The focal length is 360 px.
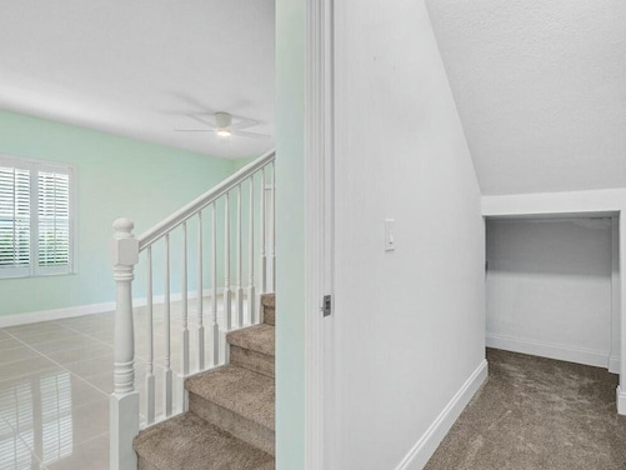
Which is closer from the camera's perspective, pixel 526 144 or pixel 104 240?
pixel 526 144

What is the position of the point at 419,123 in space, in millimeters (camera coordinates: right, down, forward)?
(471, -488, 1584)

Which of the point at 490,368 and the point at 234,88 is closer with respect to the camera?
the point at 490,368

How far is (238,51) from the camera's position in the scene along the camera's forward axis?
3.06 meters

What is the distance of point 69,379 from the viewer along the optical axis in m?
2.85

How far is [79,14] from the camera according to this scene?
2.60 metres

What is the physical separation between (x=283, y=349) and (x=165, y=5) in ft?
7.88

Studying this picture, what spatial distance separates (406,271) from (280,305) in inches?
23.4

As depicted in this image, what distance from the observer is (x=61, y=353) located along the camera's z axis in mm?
3511

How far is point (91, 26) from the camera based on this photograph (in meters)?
2.74

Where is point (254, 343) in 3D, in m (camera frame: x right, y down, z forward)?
(-0.31, 0.59, 2.00)

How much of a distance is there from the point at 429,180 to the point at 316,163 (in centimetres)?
82

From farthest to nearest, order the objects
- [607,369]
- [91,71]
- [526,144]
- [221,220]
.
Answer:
[221,220]
[91,71]
[607,369]
[526,144]

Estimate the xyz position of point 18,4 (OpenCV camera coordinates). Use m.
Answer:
(-1.84, -1.45, 2.52)

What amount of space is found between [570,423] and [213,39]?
3.48 meters

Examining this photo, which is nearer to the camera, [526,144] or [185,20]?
[526,144]

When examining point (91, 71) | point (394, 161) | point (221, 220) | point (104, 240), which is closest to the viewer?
point (394, 161)

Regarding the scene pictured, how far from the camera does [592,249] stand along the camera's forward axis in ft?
9.12

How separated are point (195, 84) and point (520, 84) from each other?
2973mm

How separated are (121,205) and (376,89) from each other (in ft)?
17.0

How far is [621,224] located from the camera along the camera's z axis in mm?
1995

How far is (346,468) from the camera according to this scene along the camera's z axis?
1.12 metres

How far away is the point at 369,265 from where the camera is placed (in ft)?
4.08
